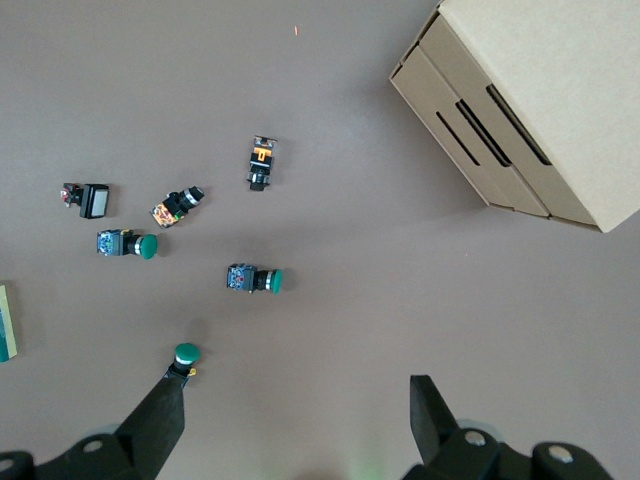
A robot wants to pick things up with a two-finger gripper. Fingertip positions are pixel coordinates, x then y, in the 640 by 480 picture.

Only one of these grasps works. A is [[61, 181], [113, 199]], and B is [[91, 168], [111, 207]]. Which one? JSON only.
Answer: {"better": "A", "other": "slips"}

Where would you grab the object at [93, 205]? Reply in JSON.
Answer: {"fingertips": [[86, 223], [102, 173]]}

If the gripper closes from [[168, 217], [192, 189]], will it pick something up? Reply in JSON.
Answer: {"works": false, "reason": "too_narrow"}

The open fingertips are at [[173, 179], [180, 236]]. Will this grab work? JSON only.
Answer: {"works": true}

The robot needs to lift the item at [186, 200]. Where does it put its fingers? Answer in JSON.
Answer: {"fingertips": [[166, 188], [193, 218]]}

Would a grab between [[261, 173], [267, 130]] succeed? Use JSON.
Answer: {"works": false, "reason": "finger_hits_object"}

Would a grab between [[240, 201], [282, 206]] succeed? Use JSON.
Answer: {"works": false, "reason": "misses"}

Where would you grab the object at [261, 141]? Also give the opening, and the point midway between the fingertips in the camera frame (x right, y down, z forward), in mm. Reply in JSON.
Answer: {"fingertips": [[246, 161], [280, 168]], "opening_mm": 51, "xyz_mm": [-87, -112, 567]}

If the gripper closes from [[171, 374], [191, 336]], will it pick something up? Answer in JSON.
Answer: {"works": true}

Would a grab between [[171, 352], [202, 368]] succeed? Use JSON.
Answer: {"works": true}

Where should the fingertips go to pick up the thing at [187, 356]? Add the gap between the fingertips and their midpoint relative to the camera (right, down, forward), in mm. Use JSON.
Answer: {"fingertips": [[164, 348], [208, 366]], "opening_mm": 77, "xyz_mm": [-221, 189, 627]}

